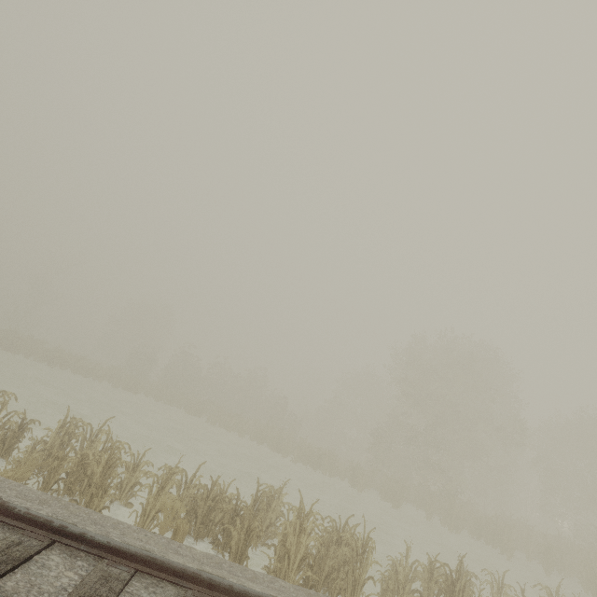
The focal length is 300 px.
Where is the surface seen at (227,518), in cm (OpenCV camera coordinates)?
(-167, 515, 700)

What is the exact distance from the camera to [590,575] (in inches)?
560

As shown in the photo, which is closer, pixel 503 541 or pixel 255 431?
pixel 503 541

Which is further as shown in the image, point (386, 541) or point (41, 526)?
point (386, 541)

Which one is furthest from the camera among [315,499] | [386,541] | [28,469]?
[315,499]

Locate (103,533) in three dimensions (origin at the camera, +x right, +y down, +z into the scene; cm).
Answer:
(-314, 377, 479)

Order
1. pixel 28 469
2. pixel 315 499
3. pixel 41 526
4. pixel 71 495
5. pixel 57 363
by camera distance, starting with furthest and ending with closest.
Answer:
pixel 57 363, pixel 315 499, pixel 71 495, pixel 28 469, pixel 41 526

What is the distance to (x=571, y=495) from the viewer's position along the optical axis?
24906mm

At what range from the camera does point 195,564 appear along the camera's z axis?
4.85 m

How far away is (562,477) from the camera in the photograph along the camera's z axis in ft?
79.6

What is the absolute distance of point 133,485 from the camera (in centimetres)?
761

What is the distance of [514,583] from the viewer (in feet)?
44.3

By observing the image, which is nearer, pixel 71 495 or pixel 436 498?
pixel 71 495

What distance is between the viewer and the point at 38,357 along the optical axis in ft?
90.1

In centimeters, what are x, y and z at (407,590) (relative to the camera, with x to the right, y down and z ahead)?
(248, 666, 680)

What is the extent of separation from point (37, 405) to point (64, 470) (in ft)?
40.5
